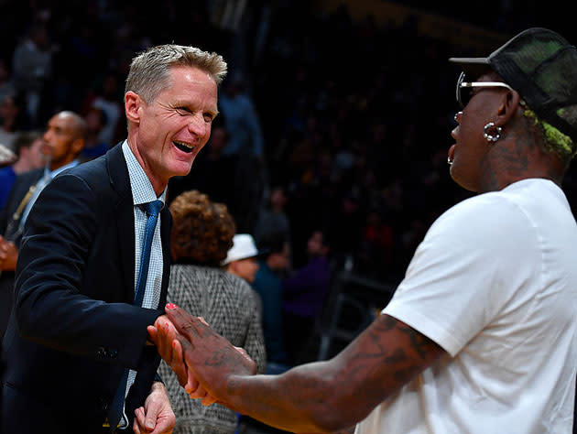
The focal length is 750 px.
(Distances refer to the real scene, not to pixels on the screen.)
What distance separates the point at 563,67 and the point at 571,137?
17 cm

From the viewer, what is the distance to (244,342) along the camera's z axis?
3875 mm

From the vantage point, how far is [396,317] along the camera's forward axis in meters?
1.59

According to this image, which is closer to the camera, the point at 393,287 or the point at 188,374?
the point at 188,374

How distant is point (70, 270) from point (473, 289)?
1.11m

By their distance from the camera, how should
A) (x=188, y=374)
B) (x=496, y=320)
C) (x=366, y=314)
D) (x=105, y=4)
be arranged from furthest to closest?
(x=105, y=4) > (x=366, y=314) > (x=188, y=374) > (x=496, y=320)

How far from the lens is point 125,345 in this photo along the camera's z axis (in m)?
2.05

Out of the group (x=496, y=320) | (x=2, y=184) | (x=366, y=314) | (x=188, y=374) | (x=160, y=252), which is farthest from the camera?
(x=366, y=314)

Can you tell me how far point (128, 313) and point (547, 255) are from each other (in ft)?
3.62

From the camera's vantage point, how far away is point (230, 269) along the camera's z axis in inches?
203

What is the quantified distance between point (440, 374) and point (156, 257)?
3.58 feet

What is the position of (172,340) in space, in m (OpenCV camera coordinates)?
(-0.31, 0.33, 2.03)

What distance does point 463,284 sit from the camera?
156cm

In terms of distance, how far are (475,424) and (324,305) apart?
22.5 feet

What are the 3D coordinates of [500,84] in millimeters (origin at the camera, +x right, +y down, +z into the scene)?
(502, -313, 1778)

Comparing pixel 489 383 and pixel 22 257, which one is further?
pixel 22 257

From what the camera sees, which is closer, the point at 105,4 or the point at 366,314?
the point at 366,314

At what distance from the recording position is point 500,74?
1756 mm

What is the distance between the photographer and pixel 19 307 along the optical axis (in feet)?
6.72

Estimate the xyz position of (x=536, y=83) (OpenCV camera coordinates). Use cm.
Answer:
(57, -31, 173)

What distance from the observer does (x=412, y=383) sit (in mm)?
1702

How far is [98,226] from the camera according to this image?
2.20m

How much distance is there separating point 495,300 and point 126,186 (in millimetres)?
1218
